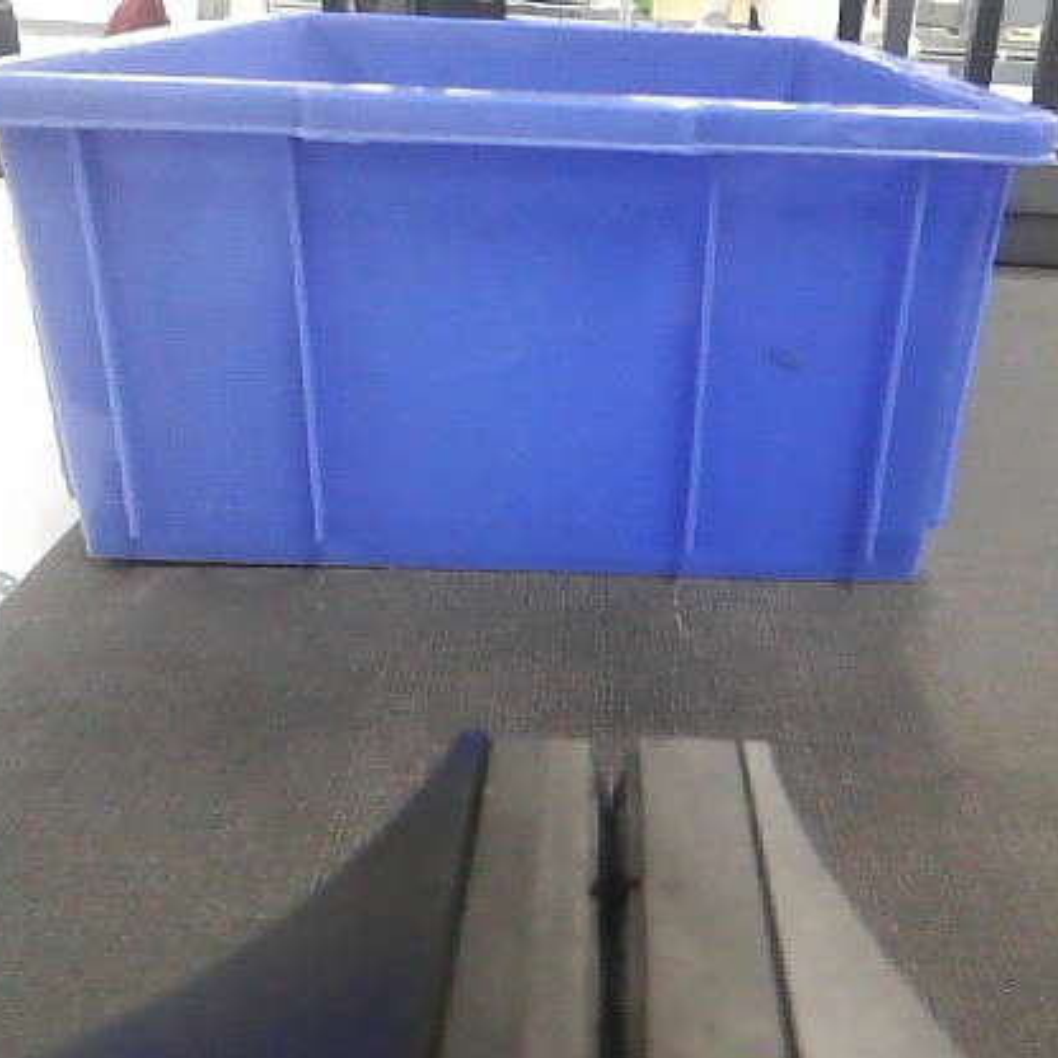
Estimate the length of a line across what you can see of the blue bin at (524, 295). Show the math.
Actual size ≈ 31.8 cm
Opposite edges: (28, 281), (981, 308)
Apparent size = sqrt((981 - 28)^2 + (308 - 281)^2) = 953 px
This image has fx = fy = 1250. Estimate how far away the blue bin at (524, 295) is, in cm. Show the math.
Depth = focal length * actual size / apparent size = 1250 * 31.8 / 953 = 41.7 cm
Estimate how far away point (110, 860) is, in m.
0.317
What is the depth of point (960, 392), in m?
0.446
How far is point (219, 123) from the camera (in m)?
0.380
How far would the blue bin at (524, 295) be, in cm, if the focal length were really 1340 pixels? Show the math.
Depth = focal length * actual size / apparent size = 1340 * 31.8 / 953 = 44.7 cm
